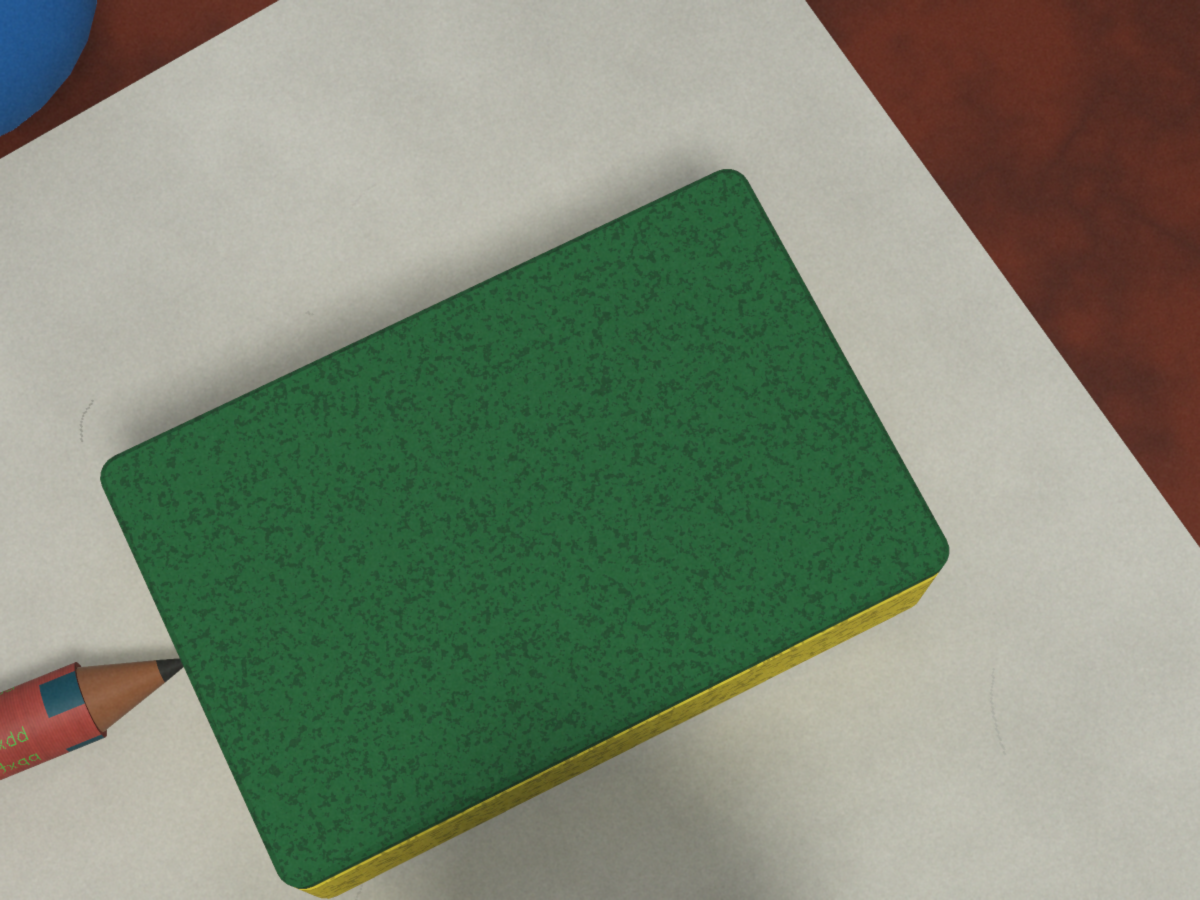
**140 mm: is the sponge at (x=522, y=532) farther than that from the camera?**
yep

**What's the depth of the surface at (x=760, y=99) in this frame? Roughly is fine.**
~386 mm

**does the surface at (x=342, y=524) sit closer to the lens than the surface at (x=911, y=100) does**
yep

